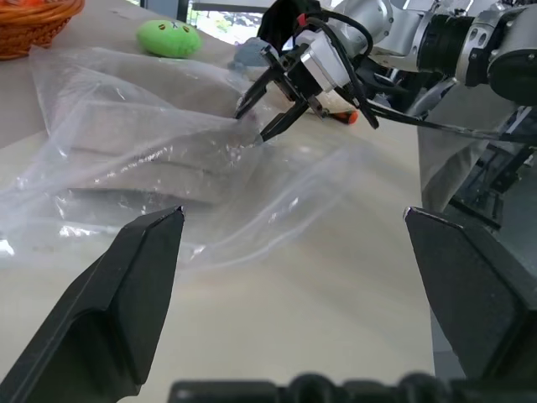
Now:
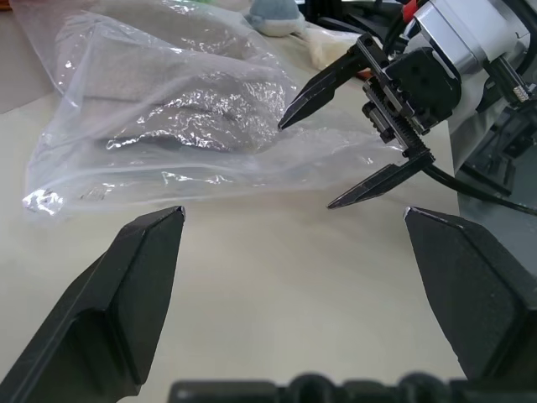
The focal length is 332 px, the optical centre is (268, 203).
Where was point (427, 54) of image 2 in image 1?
moved
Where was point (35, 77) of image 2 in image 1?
[28, 118]
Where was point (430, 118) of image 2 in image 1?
moved
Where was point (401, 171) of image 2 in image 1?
moved
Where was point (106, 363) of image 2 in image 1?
on the gripper
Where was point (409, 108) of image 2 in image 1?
moved
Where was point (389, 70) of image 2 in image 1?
moved
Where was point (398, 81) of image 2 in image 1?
moved
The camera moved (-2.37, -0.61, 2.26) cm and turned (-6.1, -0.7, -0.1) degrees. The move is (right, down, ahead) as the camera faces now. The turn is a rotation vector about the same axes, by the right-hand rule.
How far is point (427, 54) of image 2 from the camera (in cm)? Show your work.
Same point in image 1: it moved, so can't triangulate
Depth by eye ≈ 18.6 cm
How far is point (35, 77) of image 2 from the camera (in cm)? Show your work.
Same point in image 1: (28, 118)
Lens distortion: small
With the camera's turn undone = (28, 118) rotated by (6.1, 0.7, 0.1) degrees = (26, 80)
Parallax in x = 26 − 35 = -9 px, too small to triangulate
Depth by eye ≈ 25.9 cm
